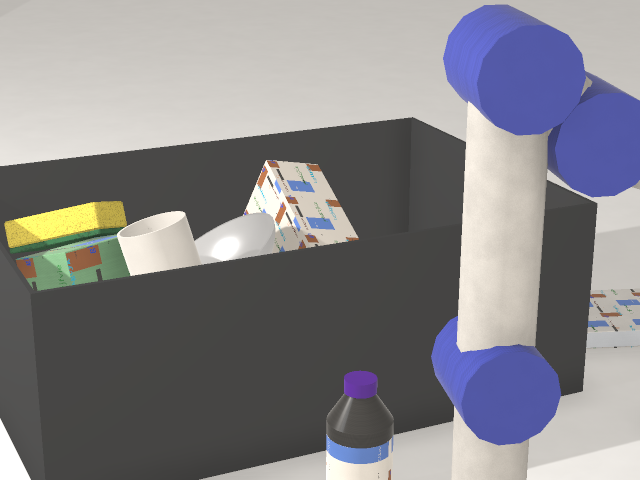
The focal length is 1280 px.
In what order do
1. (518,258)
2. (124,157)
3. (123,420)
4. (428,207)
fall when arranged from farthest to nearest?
(428,207)
(124,157)
(123,420)
(518,258)

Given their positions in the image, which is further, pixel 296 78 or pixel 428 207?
pixel 296 78

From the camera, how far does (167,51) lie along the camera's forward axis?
10.449 ft

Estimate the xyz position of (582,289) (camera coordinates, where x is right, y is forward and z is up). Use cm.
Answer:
(28.2, 138.1, -5.3)

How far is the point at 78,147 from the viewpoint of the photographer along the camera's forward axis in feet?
7.75

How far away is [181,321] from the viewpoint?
3.888 feet

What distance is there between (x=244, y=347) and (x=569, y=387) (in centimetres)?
40.3

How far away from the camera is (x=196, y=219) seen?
1600 millimetres

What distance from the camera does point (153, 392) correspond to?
1196 millimetres

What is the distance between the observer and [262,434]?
126.3 centimetres

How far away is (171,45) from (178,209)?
1.74m

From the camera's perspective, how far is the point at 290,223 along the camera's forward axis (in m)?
1.40

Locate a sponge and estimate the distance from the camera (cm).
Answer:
(65, 226), 139.0 cm

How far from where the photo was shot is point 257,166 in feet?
5.29

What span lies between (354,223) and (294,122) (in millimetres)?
865

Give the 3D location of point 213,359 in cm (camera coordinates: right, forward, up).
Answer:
(-10.0, 121.2, -11.3)

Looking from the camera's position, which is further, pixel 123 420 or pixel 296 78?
pixel 296 78

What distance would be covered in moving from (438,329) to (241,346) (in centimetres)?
21.8
